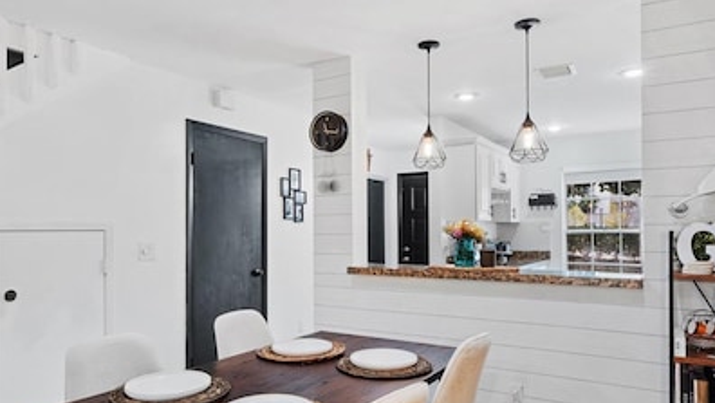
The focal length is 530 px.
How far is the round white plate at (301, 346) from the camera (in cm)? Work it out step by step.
Edges: (271, 350), (333, 343)
Real size: about 27.4 cm
Size in pixels = sqrt((333 - 271)^2 + (350 - 343)^2) = 62 px
Depth = focal length * real size / size in pixels = 530 * 27.4 / 62 = 234.2 cm
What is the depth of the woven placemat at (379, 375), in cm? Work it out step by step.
Edges: (335, 369), (433, 369)
Real size: about 37.5 cm
Size in pixels = 433 - 335 = 98 px
Depth = focal length * real size / size in pixels = 530 * 37.5 / 98 = 202.8 cm
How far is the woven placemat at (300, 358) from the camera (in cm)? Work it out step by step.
Edges: (257, 358), (344, 349)
Real size: about 37.4 cm
Size in pixels = sqrt((344 - 257)^2 + (358 - 349)^2) = 87 px
Depth = focal length * real size / size in pixels = 530 * 37.4 / 87 = 227.8 cm
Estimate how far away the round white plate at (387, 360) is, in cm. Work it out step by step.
Edges: (348, 359), (418, 359)
Real size: about 28.2 cm
Size in pixels = 418 - 348 = 70 px
Depth = focal length * real size / size in pixels = 530 * 28.2 / 70 = 213.5 cm
